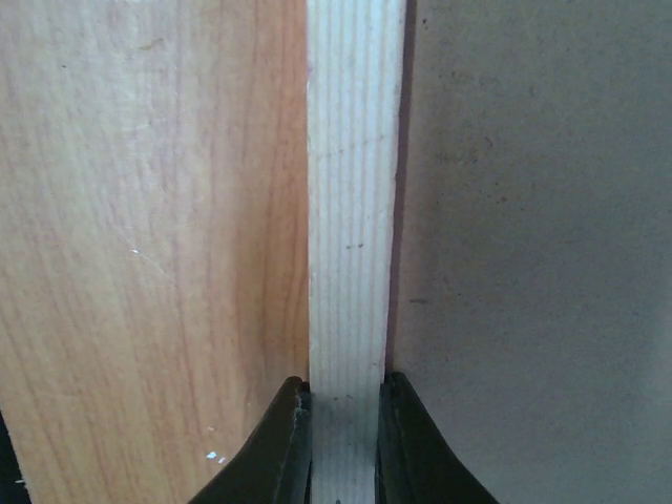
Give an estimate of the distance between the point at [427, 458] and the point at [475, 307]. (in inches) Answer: Somewhere around 1.9in.
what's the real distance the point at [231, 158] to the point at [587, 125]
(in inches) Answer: They're about 2.9in apart.
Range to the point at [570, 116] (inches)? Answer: It's about 3.3in away.
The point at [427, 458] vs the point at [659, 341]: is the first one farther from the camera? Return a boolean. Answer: false
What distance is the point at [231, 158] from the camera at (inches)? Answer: It's 3.3in away.
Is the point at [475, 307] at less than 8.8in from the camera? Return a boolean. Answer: true
